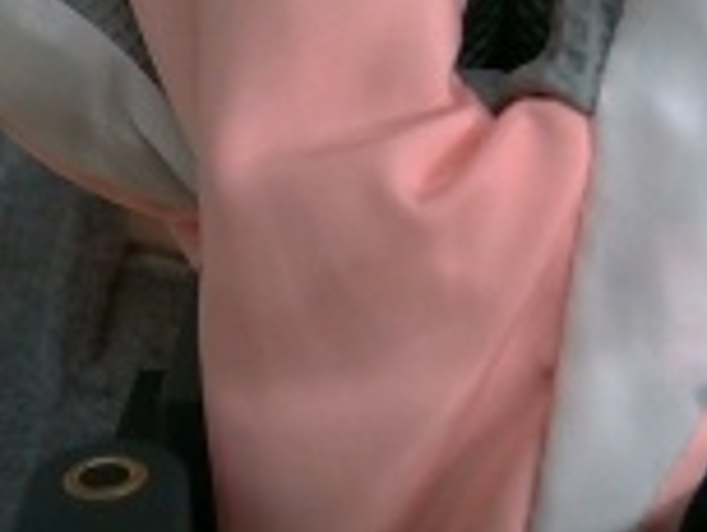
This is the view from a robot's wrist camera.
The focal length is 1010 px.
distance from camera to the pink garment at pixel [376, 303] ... 2.7 inches
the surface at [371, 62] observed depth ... 2.6 inches
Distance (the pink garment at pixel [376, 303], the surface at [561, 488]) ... 0.7 inches
